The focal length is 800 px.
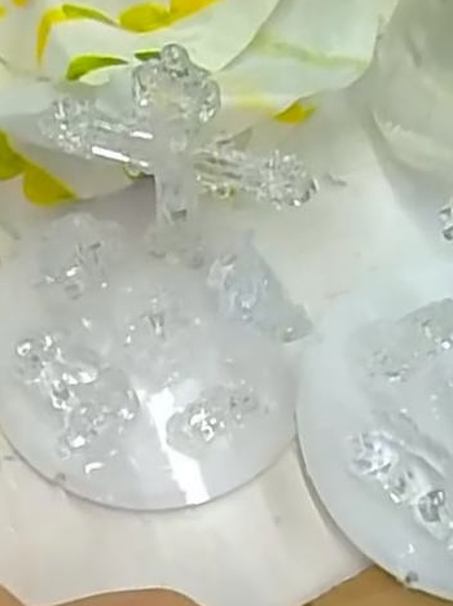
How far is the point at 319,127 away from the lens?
356 millimetres

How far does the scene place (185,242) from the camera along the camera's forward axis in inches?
12.45

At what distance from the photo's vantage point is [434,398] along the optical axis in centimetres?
28.4

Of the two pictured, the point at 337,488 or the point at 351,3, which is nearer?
the point at 337,488

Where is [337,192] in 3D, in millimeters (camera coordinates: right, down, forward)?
(47, -47, 343)

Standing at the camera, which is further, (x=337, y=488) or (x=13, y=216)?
(x=13, y=216)

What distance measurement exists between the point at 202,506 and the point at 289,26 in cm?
19.5

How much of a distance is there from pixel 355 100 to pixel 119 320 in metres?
0.15

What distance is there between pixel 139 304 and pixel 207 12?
12.3 centimetres

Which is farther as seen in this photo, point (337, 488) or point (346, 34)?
point (346, 34)

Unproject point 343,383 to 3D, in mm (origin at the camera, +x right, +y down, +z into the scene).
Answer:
(43, 30, 293)

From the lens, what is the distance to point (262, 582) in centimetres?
28.4

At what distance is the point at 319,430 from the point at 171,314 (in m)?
0.07

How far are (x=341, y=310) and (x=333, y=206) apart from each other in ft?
0.16

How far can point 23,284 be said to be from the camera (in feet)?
1.02

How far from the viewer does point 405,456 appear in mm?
272

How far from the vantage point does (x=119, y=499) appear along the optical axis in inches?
11.38

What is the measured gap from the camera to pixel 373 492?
28.3cm

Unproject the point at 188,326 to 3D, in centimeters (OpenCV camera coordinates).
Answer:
(-1.4, 0.9, 29.8)

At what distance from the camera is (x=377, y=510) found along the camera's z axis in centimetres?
28.3

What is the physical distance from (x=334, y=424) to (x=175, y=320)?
2.74 inches
